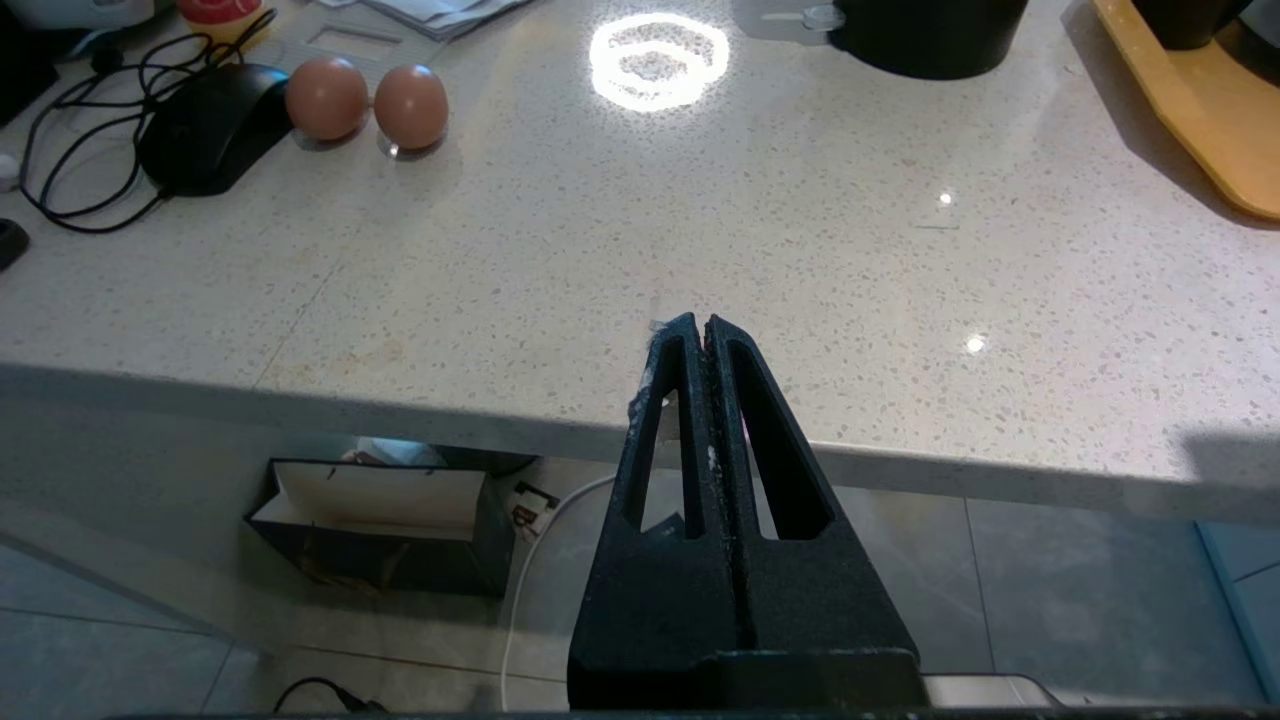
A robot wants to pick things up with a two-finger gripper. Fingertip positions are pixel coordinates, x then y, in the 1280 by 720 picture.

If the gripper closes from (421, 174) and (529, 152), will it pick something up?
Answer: No

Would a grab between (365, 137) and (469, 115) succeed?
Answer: Yes

